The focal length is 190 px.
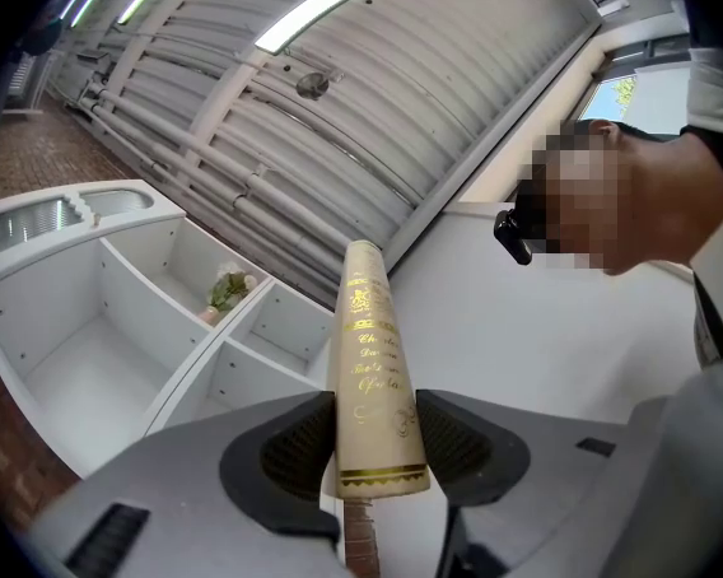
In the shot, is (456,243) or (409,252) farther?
(409,252)

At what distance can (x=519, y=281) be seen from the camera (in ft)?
1.748

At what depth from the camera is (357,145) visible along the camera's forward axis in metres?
1.321

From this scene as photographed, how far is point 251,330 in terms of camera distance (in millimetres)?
674

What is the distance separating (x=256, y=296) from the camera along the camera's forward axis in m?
0.510

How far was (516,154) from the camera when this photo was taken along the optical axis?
1047 millimetres

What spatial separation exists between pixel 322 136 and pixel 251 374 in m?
1.667

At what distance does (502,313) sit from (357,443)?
0.656 m

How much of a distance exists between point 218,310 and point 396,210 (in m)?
1.458

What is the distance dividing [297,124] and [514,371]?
6.499 ft

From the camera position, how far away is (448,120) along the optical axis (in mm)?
1209

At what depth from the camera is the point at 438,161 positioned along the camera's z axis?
1.362m

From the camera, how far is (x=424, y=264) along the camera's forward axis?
1211 millimetres

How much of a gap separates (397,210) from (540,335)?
1.411 metres

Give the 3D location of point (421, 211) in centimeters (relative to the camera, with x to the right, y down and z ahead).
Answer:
(45.4, -59.0, 136.2)

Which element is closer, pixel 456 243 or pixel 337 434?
pixel 337 434

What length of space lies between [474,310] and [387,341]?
0.684m

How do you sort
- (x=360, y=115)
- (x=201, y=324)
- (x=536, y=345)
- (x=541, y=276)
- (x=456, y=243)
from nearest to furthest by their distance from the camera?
1. (x=201, y=324)
2. (x=536, y=345)
3. (x=541, y=276)
4. (x=456, y=243)
5. (x=360, y=115)

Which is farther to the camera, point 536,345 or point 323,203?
point 323,203

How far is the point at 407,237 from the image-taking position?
1.425m

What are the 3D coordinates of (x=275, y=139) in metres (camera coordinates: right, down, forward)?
(-0.712, -1.208, 1.275)

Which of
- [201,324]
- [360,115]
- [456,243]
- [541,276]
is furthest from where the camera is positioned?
[360,115]

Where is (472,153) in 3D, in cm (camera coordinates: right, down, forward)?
(83.4, -105.1, 115.7)
